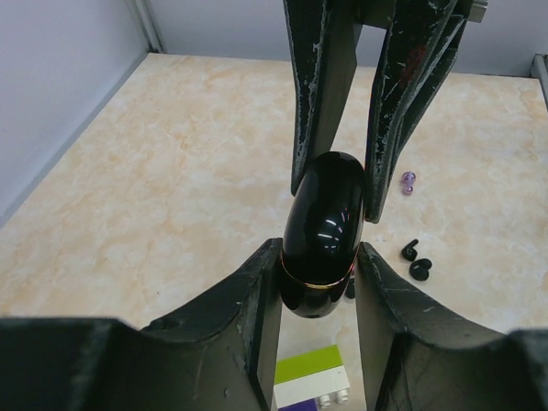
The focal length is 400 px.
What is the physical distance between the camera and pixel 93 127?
0.66m

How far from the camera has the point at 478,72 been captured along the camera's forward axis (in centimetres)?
69.5

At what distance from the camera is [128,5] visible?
76.8 centimetres

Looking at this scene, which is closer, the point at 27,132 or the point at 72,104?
the point at 27,132

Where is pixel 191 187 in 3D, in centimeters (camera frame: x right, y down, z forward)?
(-10.9, -2.4, 54.9)

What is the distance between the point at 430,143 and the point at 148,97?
18.51 inches

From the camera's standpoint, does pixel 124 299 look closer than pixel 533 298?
No

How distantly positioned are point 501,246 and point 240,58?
0.61 m

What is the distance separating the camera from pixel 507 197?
0.47 m

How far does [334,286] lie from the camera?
11.5 centimetres

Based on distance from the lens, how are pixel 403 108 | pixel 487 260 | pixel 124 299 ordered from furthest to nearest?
pixel 124 299, pixel 487 260, pixel 403 108

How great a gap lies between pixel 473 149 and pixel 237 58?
510 mm

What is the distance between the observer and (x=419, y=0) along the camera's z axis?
3.92 inches

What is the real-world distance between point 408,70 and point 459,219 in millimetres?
397

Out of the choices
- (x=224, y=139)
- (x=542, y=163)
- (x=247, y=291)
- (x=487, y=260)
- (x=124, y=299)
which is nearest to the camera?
(x=247, y=291)

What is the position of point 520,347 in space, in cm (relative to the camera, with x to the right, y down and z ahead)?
(2.0, 1.2, 3.1)

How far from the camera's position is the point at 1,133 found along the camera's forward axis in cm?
56.8

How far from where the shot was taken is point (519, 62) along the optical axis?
26.03 inches

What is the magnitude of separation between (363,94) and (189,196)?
32.0 cm

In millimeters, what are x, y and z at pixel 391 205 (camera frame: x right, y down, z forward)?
(148, -1, 485)

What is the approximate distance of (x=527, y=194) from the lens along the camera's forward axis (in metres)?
0.47

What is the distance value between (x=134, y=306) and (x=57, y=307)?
87 millimetres

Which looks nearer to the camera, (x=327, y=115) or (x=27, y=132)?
(x=327, y=115)
